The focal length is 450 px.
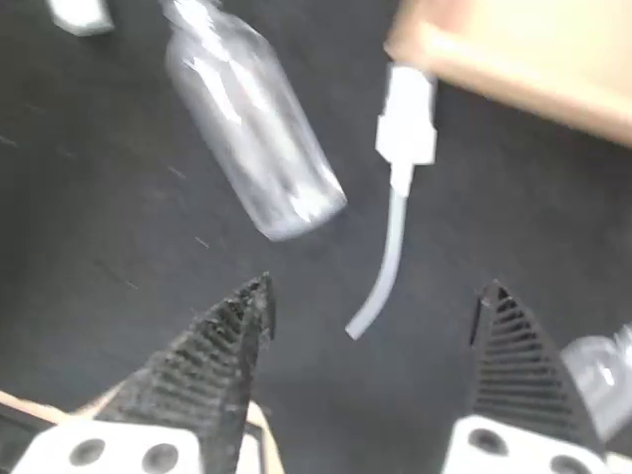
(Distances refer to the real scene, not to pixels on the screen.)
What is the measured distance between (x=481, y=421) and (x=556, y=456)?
0.038 ft

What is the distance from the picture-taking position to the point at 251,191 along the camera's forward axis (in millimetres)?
223

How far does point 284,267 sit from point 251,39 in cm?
11.5

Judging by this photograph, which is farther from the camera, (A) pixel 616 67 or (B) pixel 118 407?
(A) pixel 616 67

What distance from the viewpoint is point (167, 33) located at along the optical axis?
0.21 metres

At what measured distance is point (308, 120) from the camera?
0.22 meters

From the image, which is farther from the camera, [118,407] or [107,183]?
[107,183]

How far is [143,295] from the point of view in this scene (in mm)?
242

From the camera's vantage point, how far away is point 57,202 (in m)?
0.23

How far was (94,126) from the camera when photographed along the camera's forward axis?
21.7 cm

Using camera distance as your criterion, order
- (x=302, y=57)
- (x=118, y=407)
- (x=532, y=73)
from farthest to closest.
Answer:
(x=302, y=57) → (x=532, y=73) → (x=118, y=407)

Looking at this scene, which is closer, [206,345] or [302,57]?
[206,345]

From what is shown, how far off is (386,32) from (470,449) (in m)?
0.19

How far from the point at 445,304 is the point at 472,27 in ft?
0.47

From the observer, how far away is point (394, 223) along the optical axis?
0.24 meters

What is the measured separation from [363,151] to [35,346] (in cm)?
20.6

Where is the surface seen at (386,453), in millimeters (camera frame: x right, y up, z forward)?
(43, -134, 283)

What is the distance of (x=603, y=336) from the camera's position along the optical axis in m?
0.27

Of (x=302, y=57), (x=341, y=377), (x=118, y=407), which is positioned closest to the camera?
(x=118, y=407)

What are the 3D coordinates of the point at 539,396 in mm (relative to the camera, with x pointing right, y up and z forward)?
(41, -30, 85)

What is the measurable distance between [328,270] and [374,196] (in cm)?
4.7

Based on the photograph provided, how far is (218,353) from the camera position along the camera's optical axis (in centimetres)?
10.0

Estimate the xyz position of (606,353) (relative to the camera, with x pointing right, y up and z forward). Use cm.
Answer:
(16.4, -6.5, 25.9)
